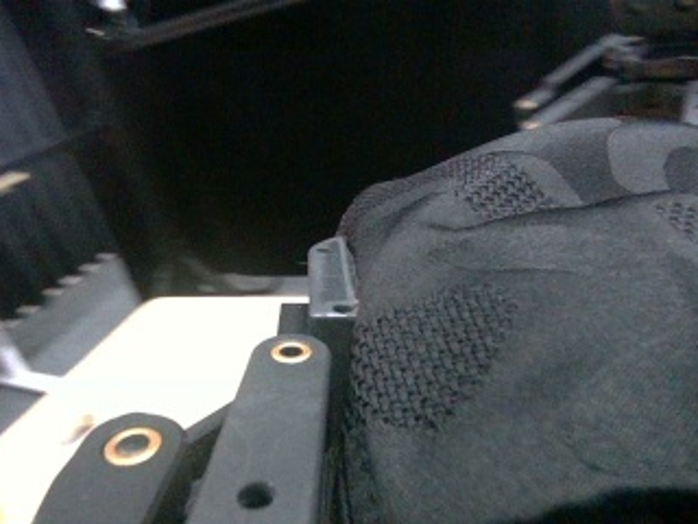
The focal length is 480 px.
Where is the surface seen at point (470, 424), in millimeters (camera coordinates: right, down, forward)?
(17, 23, 67)

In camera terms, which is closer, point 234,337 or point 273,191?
point 234,337

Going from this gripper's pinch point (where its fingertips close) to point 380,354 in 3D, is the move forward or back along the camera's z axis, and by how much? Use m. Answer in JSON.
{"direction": "back", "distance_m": 0.038}

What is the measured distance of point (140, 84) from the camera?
48.60 inches

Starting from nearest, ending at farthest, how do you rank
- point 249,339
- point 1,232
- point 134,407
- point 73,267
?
point 134,407, point 249,339, point 1,232, point 73,267

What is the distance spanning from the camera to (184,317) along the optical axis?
632 millimetres

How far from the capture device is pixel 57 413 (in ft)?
1.634

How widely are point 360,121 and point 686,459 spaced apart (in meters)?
1.129

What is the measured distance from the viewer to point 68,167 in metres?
2.282

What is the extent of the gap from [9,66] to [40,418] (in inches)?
78.54

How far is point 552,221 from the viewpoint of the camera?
0.266 feet

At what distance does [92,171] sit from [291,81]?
0.692 m

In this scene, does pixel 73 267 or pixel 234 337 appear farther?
pixel 73 267

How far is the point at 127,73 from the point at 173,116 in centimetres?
15.6

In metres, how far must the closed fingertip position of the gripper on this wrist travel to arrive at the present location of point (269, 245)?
1.344

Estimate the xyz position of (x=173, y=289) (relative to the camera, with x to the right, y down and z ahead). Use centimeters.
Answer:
(-60.7, 9.4, 158.8)

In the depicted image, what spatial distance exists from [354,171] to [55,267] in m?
1.828

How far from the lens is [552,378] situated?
0.220 ft

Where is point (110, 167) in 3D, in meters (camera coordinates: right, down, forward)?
(-0.716, -0.285, 1.361)

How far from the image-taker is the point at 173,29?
108.0cm

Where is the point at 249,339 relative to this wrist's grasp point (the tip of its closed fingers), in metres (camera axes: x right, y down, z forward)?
(-0.119, 0.085, 0.443)

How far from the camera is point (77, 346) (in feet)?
5.933

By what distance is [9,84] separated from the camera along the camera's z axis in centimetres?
185.5

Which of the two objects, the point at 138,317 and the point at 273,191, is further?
the point at 273,191

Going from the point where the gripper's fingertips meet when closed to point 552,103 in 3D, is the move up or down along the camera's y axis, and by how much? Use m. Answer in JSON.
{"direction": "up", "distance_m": 0.089}

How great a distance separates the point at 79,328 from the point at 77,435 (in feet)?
5.634

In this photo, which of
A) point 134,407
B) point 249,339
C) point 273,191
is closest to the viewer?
point 134,407
